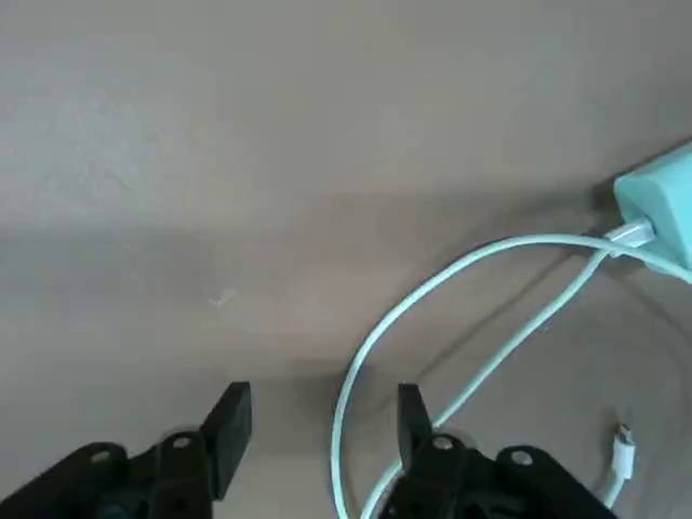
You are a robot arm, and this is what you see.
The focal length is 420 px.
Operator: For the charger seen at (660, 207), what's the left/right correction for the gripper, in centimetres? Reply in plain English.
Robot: The horizontal offset in the image from the tool tip to the charger seen at (660, 207) is 12.2 centimetres to the right.
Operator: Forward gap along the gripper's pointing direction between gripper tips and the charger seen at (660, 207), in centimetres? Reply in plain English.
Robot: The forward offset of the charger seen at (660, 207) from the gripper's fingertips along the gripper's axis is 0.7 centimetres.
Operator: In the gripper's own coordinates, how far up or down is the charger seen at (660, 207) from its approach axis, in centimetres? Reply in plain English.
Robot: The up/down move of the end effector in its own frame that lines it up with the charger seen at (660, 207) is 7.2 centimetres up.
